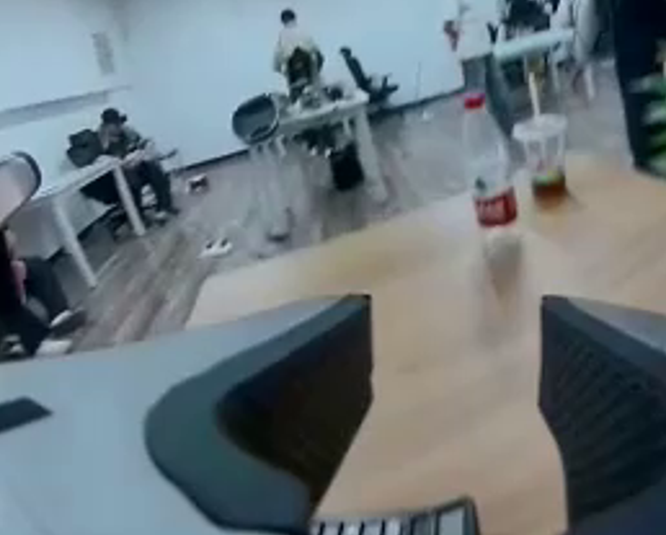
Question: the point at (104, 37) or the point at (517, 427) nearer to camera
(1) the point at (517, 427) (2) the point at (104, 37)
Answer: (1) the point at (517, 427)

Question: Depth reading at the point at (148, 210)?
(1) 1.7 m (2) 2.7 m (3) 4.3 m
Answer: (3) 4.3 m

Question: Measure how far the point at (148, 210) and the point at (104, 37) are from each other.
(1) 6.9 m (2) 4.2 m (3) 2.6 m
Answer: (3) 2.6 m

Question: At what distance from the camera does the point at (520, 469) appear?
(1) 0.2 m (2) 0.3 m
Answer: (2) 0.3 m

Question: I want to know how far the point at (112, 73) is from the camera.
(1) 32.3 m (2) 4.8 m (3) 17.1 m (4) 9.1 m
Answer: (2) 4.8 m

